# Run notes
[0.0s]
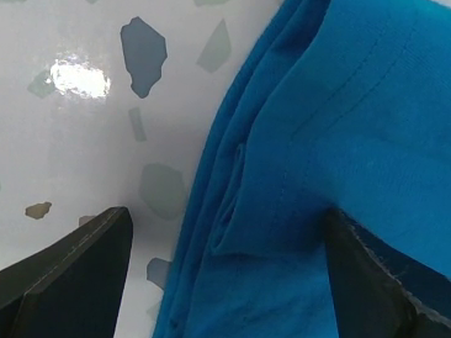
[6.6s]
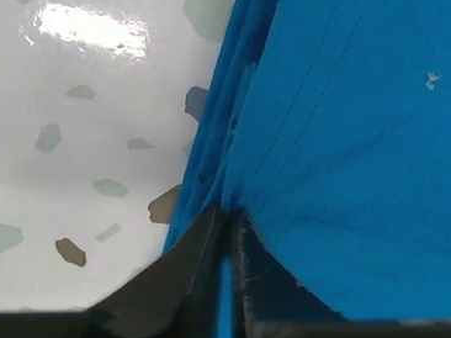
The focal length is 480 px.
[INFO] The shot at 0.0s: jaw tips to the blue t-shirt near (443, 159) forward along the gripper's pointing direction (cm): 1.0
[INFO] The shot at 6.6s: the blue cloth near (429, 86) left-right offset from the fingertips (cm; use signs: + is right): 6.3
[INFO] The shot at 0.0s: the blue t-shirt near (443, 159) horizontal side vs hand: right
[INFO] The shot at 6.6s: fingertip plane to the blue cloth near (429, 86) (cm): 3.0
